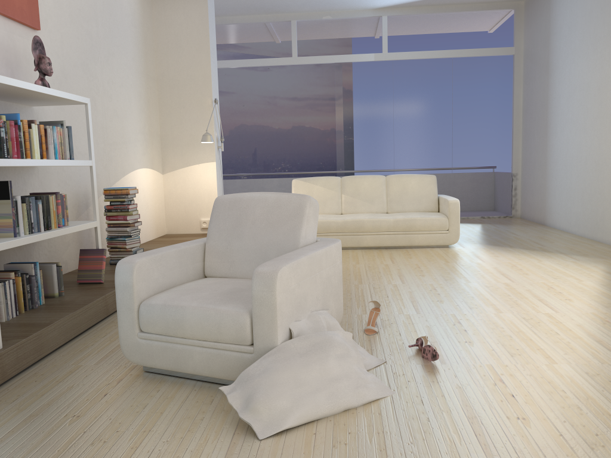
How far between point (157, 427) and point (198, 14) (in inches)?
226

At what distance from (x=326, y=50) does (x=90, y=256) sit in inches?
531

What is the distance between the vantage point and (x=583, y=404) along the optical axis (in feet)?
7.11

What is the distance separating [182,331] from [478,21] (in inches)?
357

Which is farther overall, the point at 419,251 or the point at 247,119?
the point at 247,119

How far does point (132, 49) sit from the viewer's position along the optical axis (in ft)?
19.6

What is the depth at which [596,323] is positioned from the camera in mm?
3208

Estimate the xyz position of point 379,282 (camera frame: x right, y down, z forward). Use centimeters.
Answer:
(62, 46, 448)

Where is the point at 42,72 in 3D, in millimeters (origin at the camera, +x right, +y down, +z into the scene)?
(-1851, -1101, 3718)

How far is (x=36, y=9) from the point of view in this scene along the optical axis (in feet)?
13.3

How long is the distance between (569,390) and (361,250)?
156 inches

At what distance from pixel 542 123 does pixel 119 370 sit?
7.35 metres

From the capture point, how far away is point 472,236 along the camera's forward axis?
7.06 meters

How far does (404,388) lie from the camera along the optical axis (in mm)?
2367

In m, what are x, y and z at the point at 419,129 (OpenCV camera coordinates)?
(1.97, -1.72, 9.11)

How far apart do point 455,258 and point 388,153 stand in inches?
159

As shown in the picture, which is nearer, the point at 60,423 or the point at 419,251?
the point at 60,423

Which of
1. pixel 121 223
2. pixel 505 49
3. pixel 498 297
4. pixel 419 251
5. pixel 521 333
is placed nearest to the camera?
pixel 521 333

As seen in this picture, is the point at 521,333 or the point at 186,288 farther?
the point at 521,333

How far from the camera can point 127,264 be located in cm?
261

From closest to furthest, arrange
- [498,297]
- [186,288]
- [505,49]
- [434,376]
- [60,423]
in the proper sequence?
[60,423] < [434,376] < [186,288] < [498,297] < [505,49]

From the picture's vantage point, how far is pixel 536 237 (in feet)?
22.4

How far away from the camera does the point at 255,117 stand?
14351 mm
